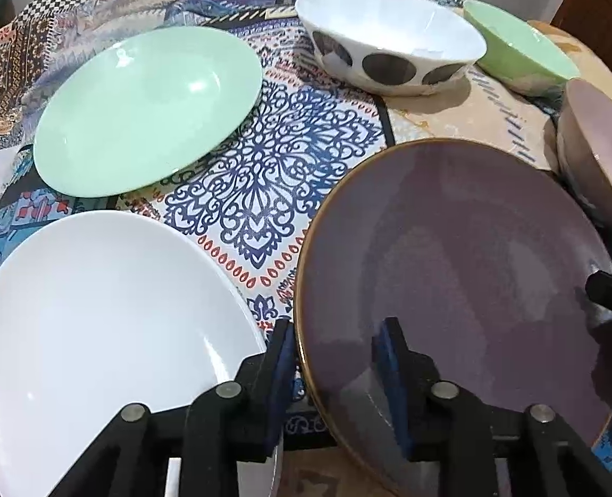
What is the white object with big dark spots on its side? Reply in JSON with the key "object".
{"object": "bowl"}
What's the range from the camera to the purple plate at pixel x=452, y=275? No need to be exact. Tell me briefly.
The purple plate at pixel x=452, y=275 sits about 0.14 m away.
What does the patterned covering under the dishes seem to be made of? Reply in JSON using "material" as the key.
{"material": "fabric"}
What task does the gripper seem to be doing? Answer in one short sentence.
It seems to be grasping the edge of a plate to pick it up or move it.
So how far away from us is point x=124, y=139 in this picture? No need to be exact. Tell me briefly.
0.19 m.
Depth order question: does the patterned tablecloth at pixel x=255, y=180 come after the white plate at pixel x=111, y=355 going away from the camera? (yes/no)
yes
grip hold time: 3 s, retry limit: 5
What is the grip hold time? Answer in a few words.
3 seconds
